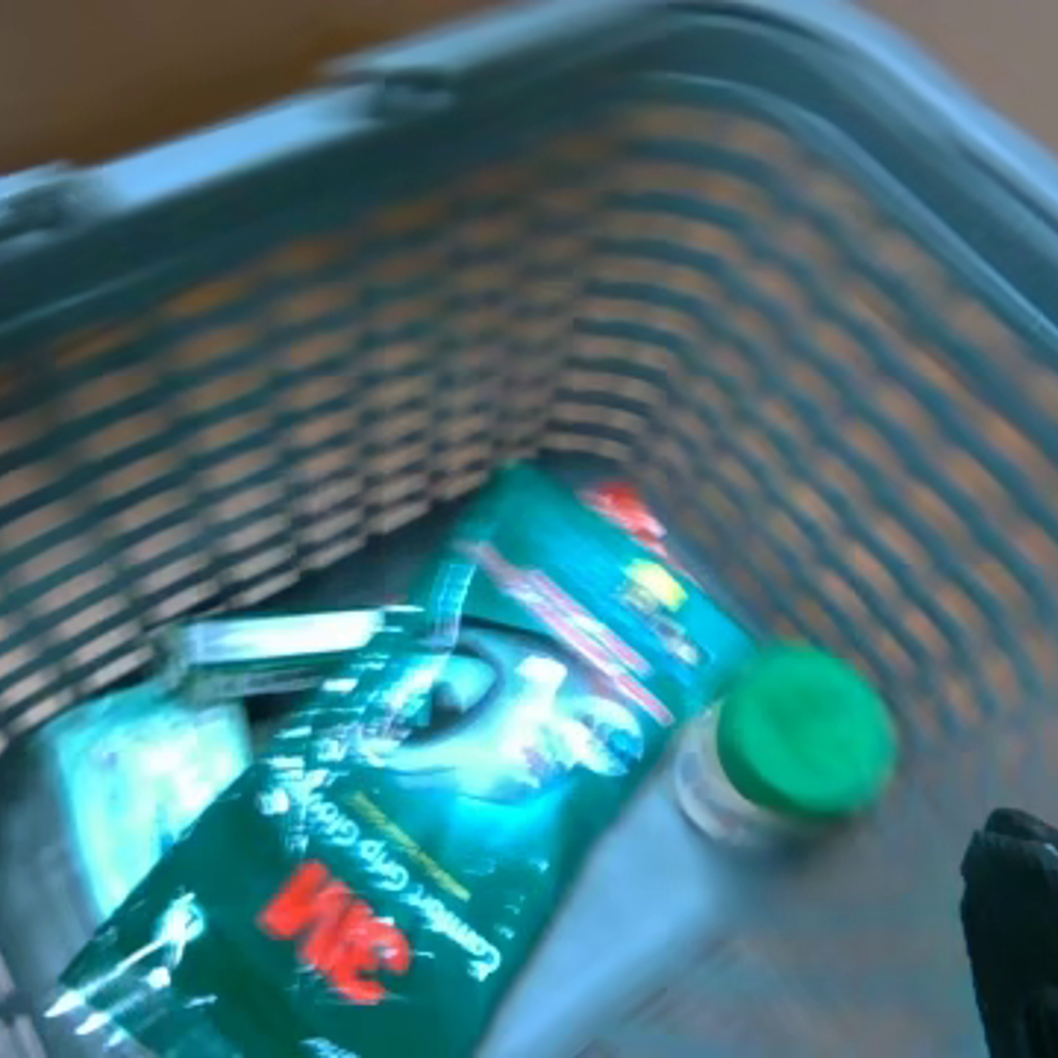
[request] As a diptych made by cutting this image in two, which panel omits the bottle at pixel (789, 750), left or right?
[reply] Left.
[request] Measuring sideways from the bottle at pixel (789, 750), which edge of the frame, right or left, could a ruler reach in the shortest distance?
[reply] Right.
